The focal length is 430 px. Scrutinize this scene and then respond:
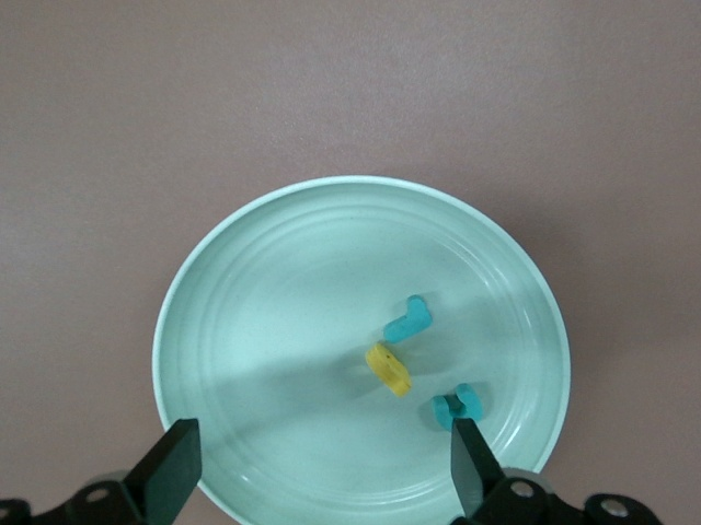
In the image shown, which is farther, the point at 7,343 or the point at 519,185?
the point at 7,343

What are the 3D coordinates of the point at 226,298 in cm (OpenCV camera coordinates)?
(-6.4, 1.5, 21.3)

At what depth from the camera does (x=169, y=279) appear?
22.3cm

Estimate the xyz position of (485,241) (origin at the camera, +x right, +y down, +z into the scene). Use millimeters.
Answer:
(60, -12, 192)

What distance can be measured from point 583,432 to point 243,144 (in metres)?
0.234

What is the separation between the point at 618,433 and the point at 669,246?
103 mm

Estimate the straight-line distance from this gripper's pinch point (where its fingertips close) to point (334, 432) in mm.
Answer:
69

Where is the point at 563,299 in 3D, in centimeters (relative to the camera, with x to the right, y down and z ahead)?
(10.6, 1.6, 21.4)

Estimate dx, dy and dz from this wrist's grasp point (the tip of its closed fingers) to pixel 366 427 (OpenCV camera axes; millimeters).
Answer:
(17, 23, 62)

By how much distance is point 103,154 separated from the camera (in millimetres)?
212

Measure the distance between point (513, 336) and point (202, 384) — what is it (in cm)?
15.9

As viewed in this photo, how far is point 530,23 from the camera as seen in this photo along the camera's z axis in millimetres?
190

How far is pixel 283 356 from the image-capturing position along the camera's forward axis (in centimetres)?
22.1

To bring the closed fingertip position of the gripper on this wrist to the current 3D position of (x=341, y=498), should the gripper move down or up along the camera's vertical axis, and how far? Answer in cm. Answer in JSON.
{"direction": "down", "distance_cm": 6.4}

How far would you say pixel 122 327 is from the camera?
0.230 meters

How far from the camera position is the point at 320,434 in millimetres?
228

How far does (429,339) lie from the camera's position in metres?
0.215

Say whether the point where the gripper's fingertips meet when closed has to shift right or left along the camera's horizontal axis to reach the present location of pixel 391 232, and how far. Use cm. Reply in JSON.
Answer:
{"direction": "right", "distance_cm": 2.8}

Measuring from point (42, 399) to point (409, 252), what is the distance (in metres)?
0.224

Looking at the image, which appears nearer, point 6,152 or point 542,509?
point 542,509

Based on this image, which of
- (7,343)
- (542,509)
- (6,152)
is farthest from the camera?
(7,343)

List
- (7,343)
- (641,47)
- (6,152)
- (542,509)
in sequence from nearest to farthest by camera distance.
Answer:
(542,509) < (641,47) < (6,152) < (7,343)

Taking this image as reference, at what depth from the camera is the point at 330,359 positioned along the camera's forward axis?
220 millimetres

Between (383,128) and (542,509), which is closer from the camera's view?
(542,509)

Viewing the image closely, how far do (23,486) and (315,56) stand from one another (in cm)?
29.7

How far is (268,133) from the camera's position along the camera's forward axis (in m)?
0.206

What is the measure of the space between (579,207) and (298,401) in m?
0.173
